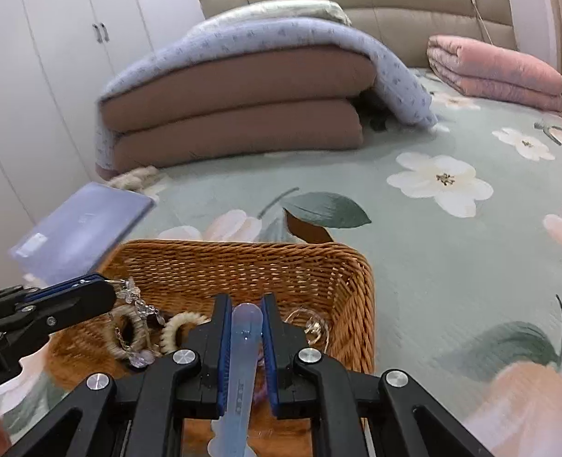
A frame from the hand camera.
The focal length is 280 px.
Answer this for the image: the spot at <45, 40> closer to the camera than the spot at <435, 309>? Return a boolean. false
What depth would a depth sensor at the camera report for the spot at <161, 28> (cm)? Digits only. 147.1
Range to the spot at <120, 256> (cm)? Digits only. 29.8
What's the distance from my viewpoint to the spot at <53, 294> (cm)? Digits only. 10.4
